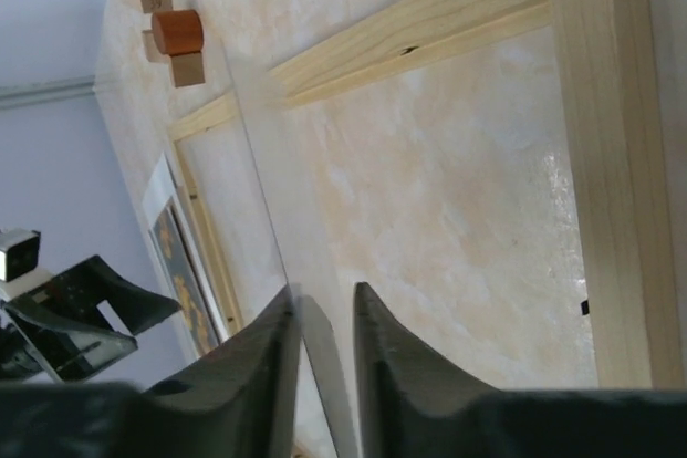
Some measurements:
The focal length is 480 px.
is the small red-brown cylinder at x=175, y=24 thinner than 17 millimeters across
A. No
B. Yes
A
So how far away from us is the small red-brown cylinder at x=175, y=24 in this picture?
A. 232 millimeters
B. 756 millimeters
C. 510 millimeters
D. 344 millimeters
D
